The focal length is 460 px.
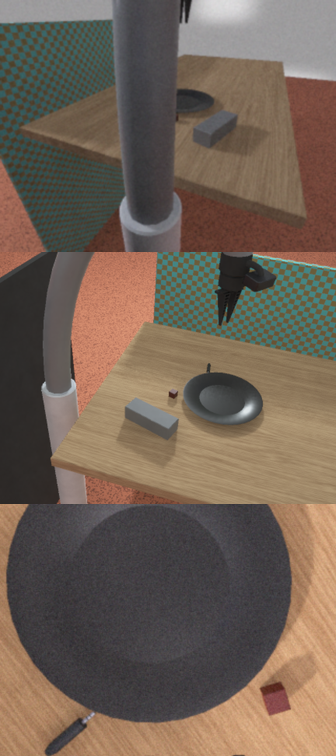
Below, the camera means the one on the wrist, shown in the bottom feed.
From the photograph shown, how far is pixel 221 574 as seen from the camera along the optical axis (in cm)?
35.8

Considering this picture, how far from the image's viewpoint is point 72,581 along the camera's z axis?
363 millimetres

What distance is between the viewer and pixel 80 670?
0.371m

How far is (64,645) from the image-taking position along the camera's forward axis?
36.8cm

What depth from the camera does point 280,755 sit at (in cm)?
39.4

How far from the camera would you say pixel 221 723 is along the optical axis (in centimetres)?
39.0

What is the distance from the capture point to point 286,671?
0.378 meters

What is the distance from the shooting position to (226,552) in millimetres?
353
